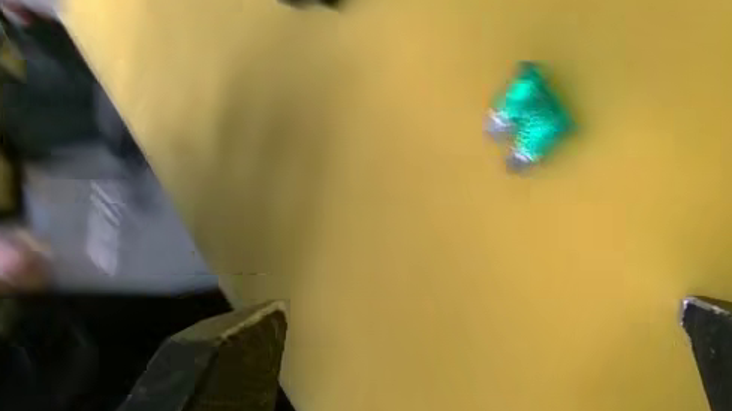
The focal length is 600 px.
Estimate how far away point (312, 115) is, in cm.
19.9
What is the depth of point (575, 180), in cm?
11.9
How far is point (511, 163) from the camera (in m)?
0.129
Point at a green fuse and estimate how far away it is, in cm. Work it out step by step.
Location: (527, 118)
Edges: (506, 87), (549, 155)
Size in pixels = √((549 - 506)² + (155 - 87)²) = 80 px
True size ≈ 1.6 cm
Distance from the camera = focal length · true size / size in pixels = 600 · 1.6 / 80 = 12.0 cm
